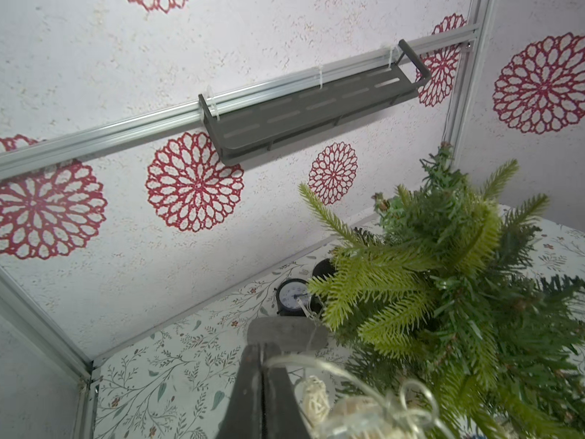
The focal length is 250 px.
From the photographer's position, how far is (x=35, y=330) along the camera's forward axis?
41.9 cm

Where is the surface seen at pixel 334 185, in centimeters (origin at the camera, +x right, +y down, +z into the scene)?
(10.9, -8.7, 68.8)

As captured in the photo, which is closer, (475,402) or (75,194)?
(475,402)

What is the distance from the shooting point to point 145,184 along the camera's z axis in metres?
0.460

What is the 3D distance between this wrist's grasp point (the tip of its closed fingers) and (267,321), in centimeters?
44.7

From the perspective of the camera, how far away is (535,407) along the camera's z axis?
0.174 metres

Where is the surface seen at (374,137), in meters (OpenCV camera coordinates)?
(0.215, -0.205, 0.679)

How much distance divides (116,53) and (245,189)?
0.322 meters

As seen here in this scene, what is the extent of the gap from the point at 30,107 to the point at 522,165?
1.150m

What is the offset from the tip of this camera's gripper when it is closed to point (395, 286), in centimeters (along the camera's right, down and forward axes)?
(9.1, 0.1, 11.3)

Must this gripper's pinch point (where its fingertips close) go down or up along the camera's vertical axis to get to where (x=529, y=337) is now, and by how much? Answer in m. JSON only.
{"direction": "down", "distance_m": 0.029}

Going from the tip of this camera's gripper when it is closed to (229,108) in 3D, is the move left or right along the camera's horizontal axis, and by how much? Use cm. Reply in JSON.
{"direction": "left", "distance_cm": 10.8}

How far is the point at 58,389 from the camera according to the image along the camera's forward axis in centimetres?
43.0

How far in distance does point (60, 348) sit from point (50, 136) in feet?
1.323

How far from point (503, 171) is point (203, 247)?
0.542m

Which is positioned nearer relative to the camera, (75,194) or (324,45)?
(75,194)

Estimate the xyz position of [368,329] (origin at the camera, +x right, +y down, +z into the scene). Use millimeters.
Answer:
(56, 77, 192)

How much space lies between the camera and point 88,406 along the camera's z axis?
46.1 centimetres

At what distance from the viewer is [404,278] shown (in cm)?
21.3

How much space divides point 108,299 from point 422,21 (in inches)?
36.50

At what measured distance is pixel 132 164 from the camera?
0.436 m

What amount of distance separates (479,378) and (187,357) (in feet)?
1.668

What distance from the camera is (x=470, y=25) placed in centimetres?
68.4

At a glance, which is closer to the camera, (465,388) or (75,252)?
(465,388)

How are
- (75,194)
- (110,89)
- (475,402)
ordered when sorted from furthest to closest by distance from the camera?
(75,194) → (110,89) → (475,402)

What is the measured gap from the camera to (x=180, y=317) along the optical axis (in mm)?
588

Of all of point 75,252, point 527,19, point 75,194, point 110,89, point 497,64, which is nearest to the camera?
point 110,89
